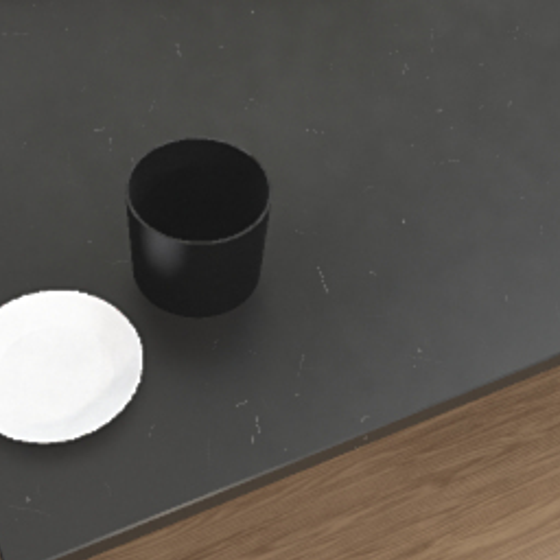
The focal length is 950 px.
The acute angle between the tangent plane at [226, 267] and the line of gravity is 2°.
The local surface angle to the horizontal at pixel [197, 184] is 89°.
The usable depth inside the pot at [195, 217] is 11 cm.
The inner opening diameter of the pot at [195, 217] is 13 cm.
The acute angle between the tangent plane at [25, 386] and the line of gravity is 90°.
